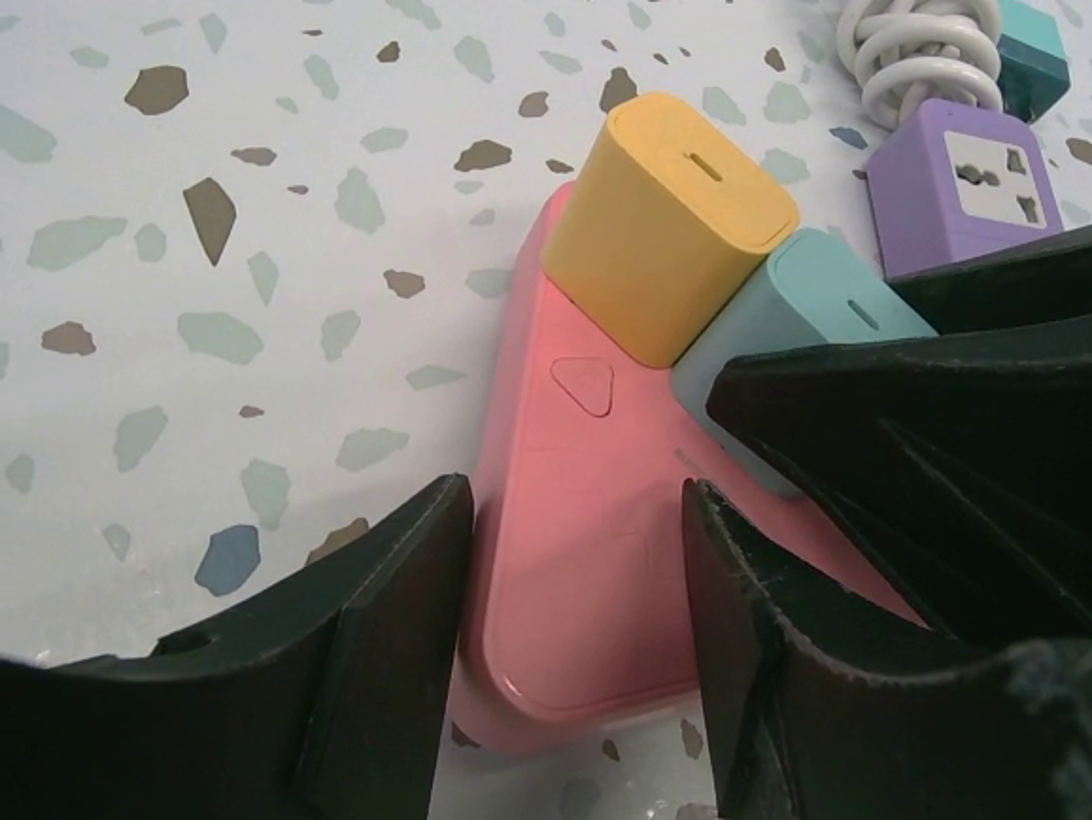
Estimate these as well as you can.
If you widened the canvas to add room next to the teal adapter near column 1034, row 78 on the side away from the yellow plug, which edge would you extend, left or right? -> right
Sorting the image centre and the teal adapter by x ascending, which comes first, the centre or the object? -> the centre
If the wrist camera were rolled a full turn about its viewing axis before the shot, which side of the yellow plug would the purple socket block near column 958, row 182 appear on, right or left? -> right
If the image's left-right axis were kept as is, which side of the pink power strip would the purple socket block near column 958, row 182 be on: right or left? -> right
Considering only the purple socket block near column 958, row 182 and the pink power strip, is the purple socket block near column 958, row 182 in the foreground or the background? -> the background
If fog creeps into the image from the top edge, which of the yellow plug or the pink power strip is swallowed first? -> the yellow plug
